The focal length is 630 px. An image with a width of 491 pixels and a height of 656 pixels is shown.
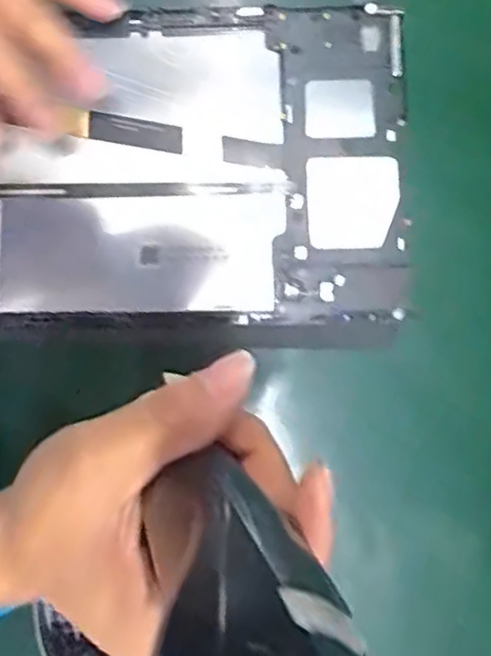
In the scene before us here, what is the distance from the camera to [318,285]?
29.2cm

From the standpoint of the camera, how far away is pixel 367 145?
285 mm

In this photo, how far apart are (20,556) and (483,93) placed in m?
0.285

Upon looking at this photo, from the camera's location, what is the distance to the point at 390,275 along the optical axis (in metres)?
0.293

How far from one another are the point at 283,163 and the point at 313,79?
0.042 meters

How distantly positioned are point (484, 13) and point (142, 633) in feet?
0.999

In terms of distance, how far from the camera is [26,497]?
21.5cm

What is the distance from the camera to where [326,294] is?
29.4cm

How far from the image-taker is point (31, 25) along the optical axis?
0.238m

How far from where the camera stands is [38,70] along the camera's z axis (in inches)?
9.66

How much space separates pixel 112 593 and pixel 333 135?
196 mm

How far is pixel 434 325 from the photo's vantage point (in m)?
0.332

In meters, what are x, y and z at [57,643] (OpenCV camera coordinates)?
(-0.084, 0.130, 0.326)

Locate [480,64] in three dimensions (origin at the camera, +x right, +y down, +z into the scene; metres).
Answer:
(0.123, -0.138, 0.308)

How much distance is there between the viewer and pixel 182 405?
200mm

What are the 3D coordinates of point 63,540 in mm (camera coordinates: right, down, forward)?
(-54, 57, 207)
